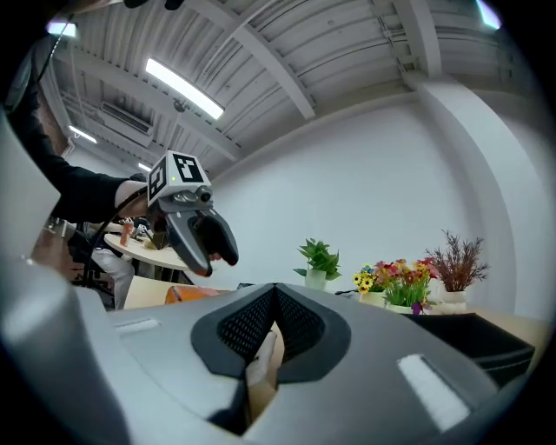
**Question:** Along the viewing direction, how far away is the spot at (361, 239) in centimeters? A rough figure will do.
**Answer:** 86 cm

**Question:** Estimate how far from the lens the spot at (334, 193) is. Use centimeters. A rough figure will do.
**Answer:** 109 cm

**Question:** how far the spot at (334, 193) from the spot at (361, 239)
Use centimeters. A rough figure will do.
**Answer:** 46 cm

